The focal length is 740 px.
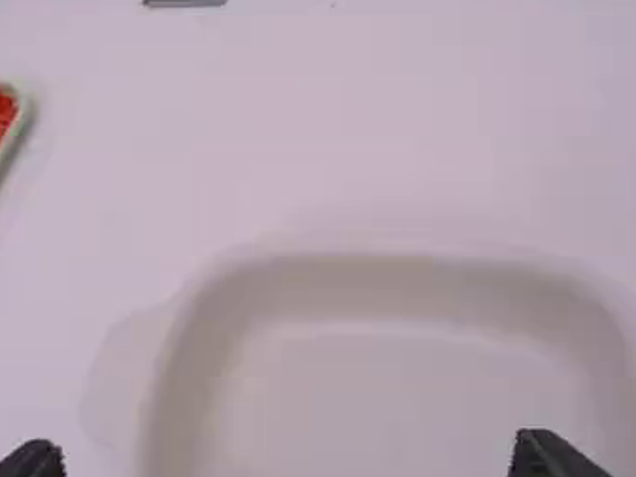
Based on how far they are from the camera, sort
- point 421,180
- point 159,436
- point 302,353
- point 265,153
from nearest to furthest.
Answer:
1. point 159,436
2. point 302,353
3. point 421,180
4. point 265,153

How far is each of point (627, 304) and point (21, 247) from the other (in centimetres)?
30.4

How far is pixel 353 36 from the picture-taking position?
0.462 m

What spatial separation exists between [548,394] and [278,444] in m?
0.112

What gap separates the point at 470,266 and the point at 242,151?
162 millimetres

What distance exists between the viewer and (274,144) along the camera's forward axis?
418 mm

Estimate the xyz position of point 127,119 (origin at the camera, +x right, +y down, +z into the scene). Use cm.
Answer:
(-11.8, -7.3, 44.9)

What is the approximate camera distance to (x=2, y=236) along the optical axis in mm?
408

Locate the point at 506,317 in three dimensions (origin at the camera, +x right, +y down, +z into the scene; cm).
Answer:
(8.0, 3.4, 32.2)

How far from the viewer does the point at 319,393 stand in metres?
0.323

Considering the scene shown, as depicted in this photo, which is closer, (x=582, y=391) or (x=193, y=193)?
(x=582, y=391)

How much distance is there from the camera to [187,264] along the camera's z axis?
1.237 feet

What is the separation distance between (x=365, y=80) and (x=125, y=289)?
0.605ft

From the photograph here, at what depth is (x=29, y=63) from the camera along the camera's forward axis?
50.0 centimetres

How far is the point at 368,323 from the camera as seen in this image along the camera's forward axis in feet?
1.109

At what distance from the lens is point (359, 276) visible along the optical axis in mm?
329

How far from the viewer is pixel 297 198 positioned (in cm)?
39.2

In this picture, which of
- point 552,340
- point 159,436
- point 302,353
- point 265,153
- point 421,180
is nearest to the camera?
point 159,436

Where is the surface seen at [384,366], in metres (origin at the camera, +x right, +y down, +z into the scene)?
(0.028, 0.055, 0.326)

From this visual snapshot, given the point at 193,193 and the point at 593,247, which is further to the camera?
the point at 193,193

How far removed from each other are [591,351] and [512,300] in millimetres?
37

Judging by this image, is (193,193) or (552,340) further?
(193,193)

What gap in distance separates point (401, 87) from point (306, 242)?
14.5 cm
